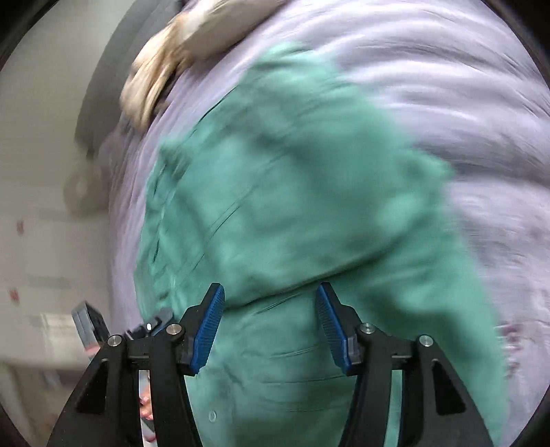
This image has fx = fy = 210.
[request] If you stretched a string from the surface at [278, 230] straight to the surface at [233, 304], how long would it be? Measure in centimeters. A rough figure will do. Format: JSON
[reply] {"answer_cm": 8}
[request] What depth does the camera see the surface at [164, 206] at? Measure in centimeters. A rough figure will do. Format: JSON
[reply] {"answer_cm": 30}
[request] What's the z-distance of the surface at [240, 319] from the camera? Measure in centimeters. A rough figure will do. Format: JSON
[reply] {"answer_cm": 18}
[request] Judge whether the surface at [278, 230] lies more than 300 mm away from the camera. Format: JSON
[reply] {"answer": false}
